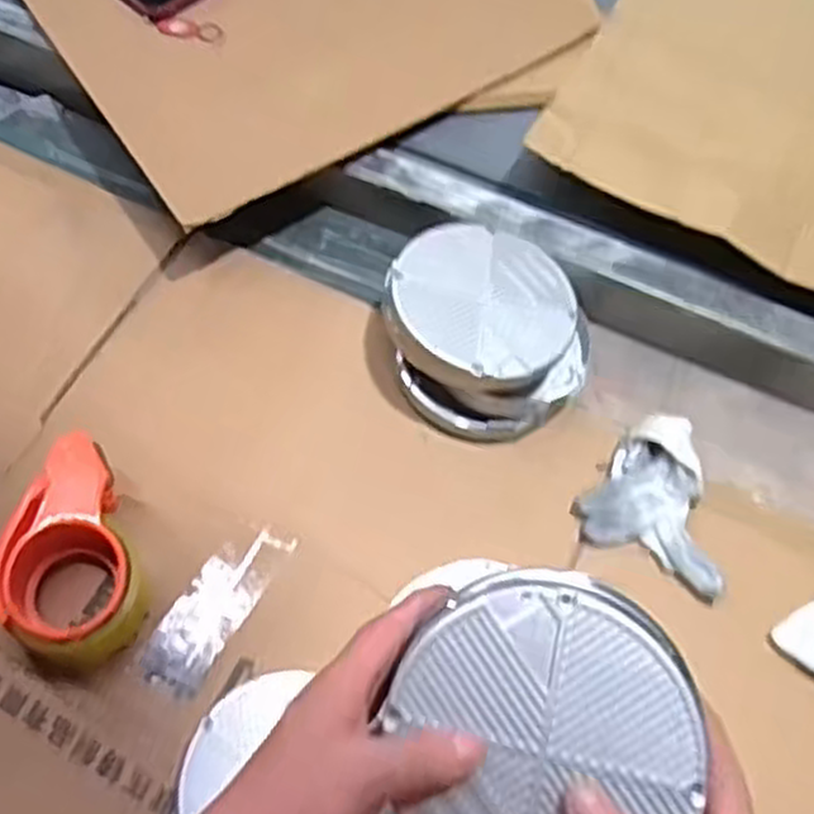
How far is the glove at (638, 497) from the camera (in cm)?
68.5
